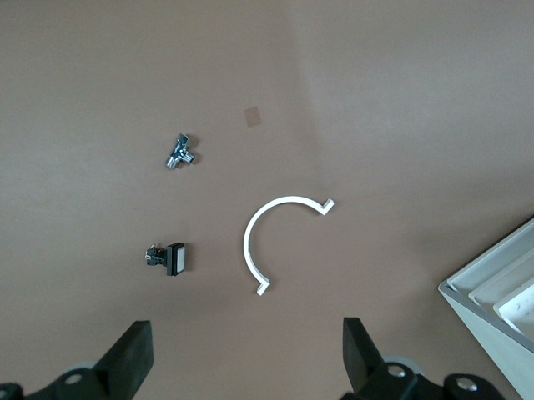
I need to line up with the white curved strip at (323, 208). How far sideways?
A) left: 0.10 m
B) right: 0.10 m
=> B
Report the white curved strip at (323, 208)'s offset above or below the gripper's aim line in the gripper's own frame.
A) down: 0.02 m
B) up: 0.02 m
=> B
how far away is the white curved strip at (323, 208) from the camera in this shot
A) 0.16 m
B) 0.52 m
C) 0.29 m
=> B
